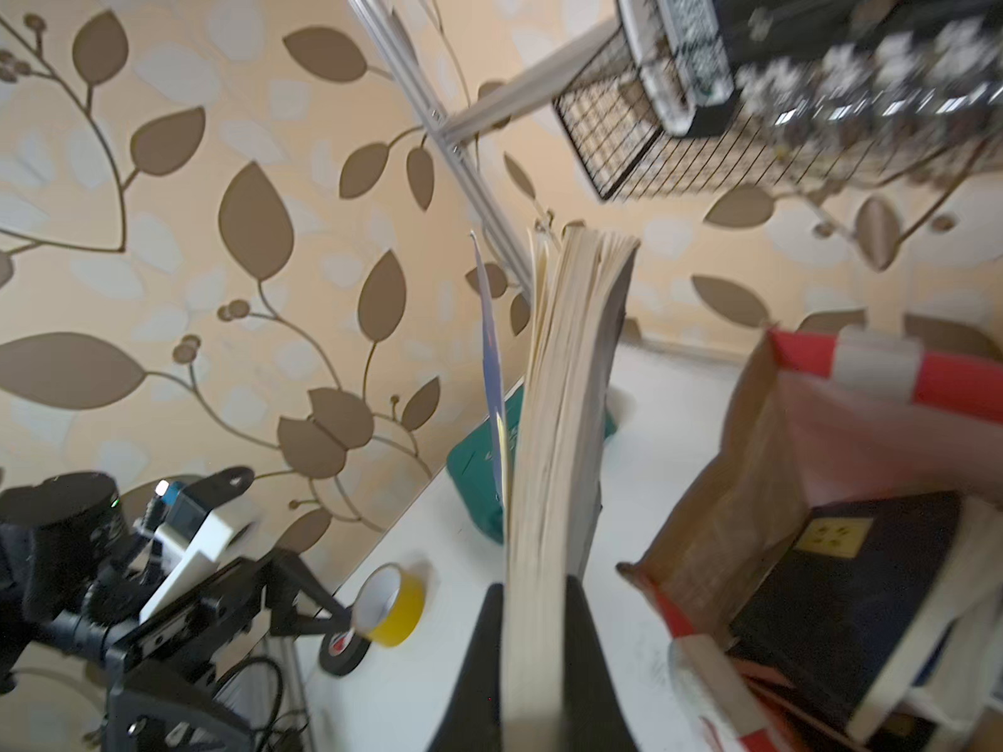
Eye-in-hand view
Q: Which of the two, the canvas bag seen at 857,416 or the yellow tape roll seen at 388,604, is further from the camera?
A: the yellow tape roll
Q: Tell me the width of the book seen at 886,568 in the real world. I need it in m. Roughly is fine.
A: 0.14 m
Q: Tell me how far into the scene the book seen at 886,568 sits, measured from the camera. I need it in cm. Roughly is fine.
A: 24 cm
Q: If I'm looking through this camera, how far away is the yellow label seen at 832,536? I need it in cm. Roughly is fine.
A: 29 cm
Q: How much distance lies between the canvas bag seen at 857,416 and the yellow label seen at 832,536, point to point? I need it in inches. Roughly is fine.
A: 3 in
